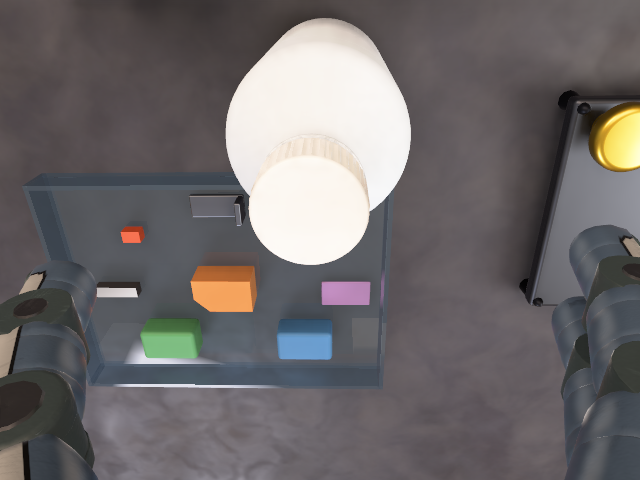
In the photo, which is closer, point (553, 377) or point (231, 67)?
point (231, 67)

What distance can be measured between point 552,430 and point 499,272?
6.88 inches

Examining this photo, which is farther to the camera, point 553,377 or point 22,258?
point 553,377

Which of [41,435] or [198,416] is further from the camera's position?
[198,416]

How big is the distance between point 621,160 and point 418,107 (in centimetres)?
11.2

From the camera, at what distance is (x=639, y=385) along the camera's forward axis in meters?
0.065

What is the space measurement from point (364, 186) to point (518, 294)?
0.268 metres

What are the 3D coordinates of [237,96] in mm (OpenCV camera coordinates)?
(-29, -50, 170)

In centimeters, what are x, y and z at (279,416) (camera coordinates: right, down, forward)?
(-3.5, 15.3, 41.9)

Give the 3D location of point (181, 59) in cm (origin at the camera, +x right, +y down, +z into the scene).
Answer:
(-8.0, -10.5, 28.1)

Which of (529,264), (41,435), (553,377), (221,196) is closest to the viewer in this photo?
(41,435)

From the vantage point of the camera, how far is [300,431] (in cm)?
42.7

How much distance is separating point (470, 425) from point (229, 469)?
0.225 m

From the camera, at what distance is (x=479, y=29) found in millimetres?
268

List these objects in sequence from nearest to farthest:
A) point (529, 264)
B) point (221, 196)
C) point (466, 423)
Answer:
point (221, 196) → point (529, 264) → point (466, 423)

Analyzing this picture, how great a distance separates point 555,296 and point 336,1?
23.4cm

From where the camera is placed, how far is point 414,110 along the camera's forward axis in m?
0.291

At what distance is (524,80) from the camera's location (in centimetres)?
28.0

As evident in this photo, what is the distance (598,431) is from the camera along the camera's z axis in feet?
0.202

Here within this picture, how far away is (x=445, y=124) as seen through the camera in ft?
0.965

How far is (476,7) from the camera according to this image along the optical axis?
0.263 metres

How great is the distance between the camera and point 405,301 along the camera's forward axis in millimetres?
357

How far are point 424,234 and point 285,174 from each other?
0.224 m
